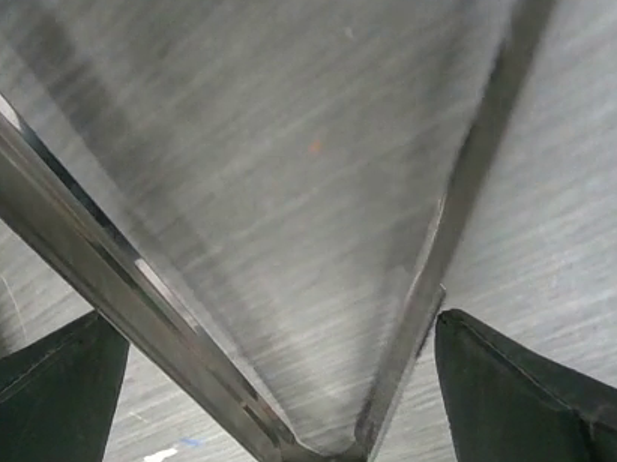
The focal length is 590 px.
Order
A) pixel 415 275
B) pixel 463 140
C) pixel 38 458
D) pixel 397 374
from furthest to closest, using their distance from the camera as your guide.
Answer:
pixel 397 374 → pixel 415 275 → pixel 463 140 → pixel 38 458

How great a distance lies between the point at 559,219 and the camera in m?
0.136

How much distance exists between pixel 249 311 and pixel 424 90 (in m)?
0.079

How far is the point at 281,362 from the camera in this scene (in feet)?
0.588

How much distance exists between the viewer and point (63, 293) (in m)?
0.163

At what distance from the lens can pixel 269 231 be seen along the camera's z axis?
0.469ft

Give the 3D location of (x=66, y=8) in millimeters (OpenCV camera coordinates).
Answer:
(-44, -41, 107)

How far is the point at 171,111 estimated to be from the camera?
121 mm

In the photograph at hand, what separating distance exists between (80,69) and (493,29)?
3.10 inches

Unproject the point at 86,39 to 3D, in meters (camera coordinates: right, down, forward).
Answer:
(-0.042, -0.036, 0.111)

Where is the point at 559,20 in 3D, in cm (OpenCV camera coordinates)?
(4.4, -3.7, 10.6)

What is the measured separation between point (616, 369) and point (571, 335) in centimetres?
2.3

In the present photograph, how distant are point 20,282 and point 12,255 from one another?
11 mm

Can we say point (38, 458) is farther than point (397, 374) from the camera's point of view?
No

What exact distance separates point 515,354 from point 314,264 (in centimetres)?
5.7

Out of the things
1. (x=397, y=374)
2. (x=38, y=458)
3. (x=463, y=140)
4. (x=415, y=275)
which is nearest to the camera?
(x=38, y=458)

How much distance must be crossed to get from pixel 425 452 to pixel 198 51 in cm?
16.5

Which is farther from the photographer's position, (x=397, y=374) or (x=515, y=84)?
(x=397, y=374)

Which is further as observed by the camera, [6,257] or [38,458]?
[6,257]

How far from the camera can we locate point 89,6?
0.107 m

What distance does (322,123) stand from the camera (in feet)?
0.400

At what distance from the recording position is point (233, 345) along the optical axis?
0.574ft

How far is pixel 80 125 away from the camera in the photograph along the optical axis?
0.408 ft
